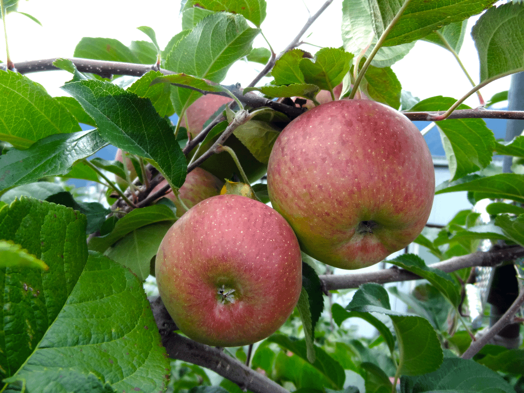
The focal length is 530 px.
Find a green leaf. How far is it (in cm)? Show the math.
Location: (132, 126)
Edges: (74, 82), (186, 171)
Apparent size = √((186 - 74)² + (171 - 82)²) = 143 px
Real size ≈ 7.0 cm
Depth = focal length × real size / apparent size = 530 × 7.0 / 143 = 25.9 cm
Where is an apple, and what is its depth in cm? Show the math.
Location: (352, 181)
Edges: (303, 113), (400, 248)
Apparent size = √((400 - 303)² + (248 - 113)²) = 166 px
Real size ≈ 7.9 cm
Depth = focal length × real size / apparent size = 530 × 7.9 / 166 = 25.2 cm
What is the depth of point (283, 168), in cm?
25.8
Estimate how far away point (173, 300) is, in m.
0.25
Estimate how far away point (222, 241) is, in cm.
23.7
